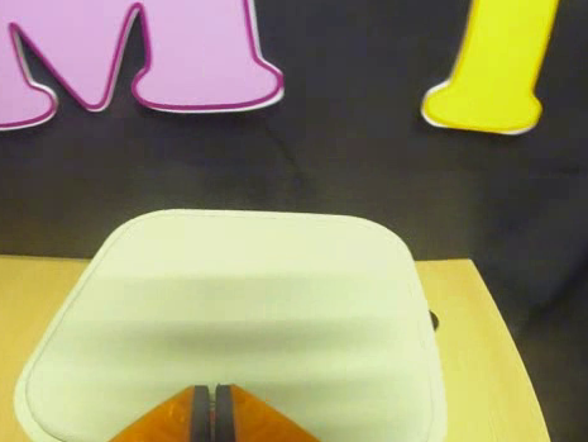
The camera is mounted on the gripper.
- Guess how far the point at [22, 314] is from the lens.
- Roughly 19.5 in from the viewpoint.
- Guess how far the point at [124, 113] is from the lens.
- Roughly 14.8 in from the viewpoint.
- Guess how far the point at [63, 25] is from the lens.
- Roughly 11.4 in from the viewpoint.
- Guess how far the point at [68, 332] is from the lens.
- Roughly 6.8 in from the viewpoint.
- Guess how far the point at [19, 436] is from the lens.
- Roughly 12.8 in from the viewpoint.
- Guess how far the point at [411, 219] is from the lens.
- Roughly 21.7 in from the viewpoint.
